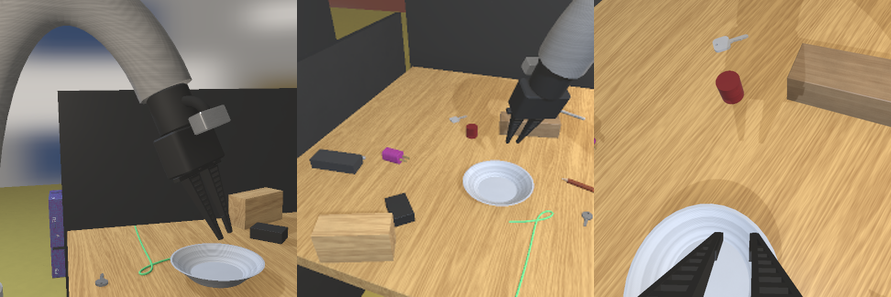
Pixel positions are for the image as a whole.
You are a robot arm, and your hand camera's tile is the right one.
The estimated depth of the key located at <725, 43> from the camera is 12.3 inches.
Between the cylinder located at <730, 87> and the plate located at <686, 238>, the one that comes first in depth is the plate.
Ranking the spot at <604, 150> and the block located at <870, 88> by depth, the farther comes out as the spot at <604, 150>.
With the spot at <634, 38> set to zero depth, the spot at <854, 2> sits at -2.3 inches.
